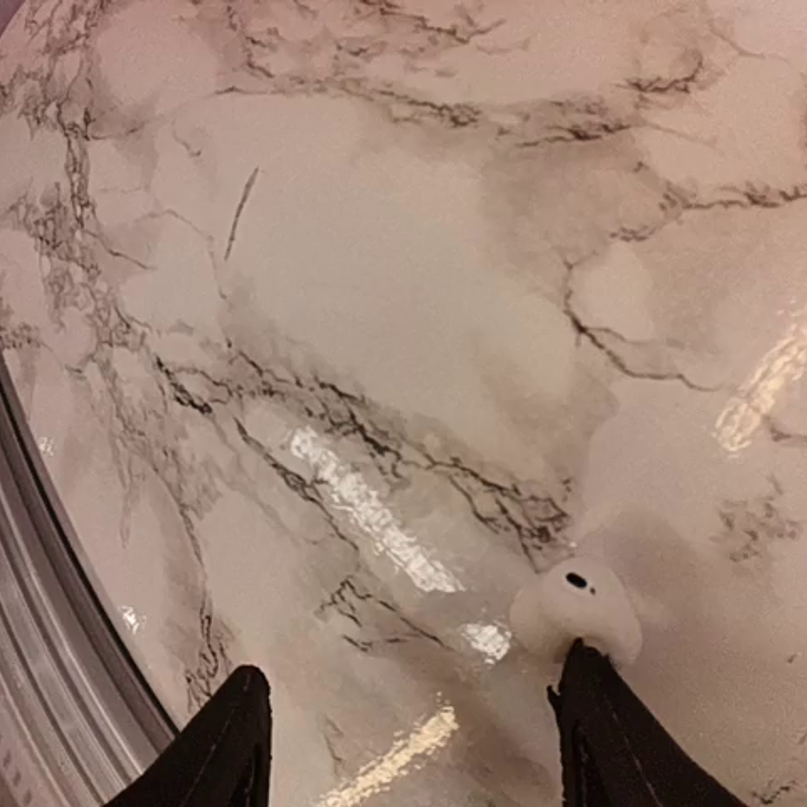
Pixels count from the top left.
Q1. What's the distance to the small white earbud near 575,601 from the camera position?
A1. 10.3 cm.

Q2. Sideways adjustment for the small white earbud near 575,601?
A2. 3.2 cm to the right.

